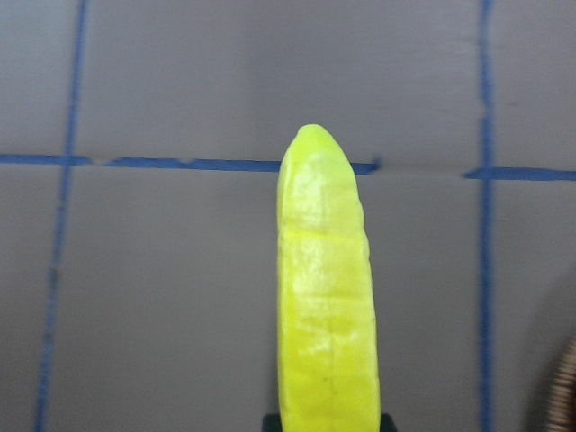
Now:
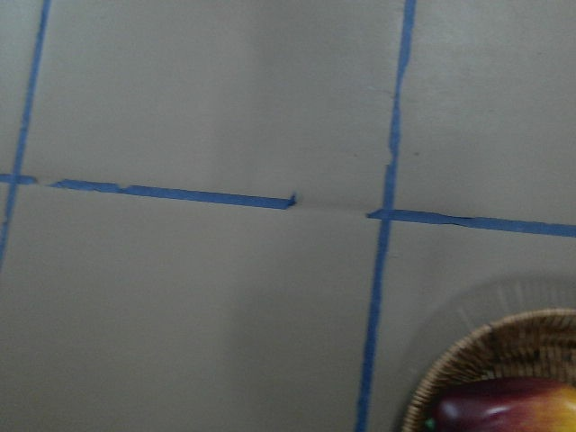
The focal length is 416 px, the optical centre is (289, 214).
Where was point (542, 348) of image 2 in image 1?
out of view
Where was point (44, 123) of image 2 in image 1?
[97, 101]
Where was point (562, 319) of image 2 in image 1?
out of view
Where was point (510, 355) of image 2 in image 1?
out of view
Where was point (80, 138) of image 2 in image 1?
[135, 114]
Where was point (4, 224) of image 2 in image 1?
[58, 207]
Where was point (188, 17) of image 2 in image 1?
out of view
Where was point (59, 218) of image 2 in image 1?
[116, 197]
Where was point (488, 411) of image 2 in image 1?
out of view
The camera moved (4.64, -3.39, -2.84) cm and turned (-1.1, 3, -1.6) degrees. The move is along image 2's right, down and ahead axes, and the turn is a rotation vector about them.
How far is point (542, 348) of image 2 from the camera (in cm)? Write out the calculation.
In image 1: out of view, so can't triangulate
Estimated depth ≈ 33.2 cm
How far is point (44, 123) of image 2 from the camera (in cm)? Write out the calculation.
In image 1: (97, 101)
Lens distortion: small
Without the rotation = (97, 101) rotated by (1.1, -3, 1.6) degrees = (72, 83)
Shift in y = 83 − 123 = -40 px
Pixels from centre = 83 − 214 = -131 px
Depth = (focal length × move down − pixels from centre × move ahead) ÷ shift = (416 × (-3.39) − (-131) × (-2.84)) ÷ (-40) = (-1410.24 − 372.04) ÷ (-40) = -1782.28 ÷ (-40) = 44.6 cm
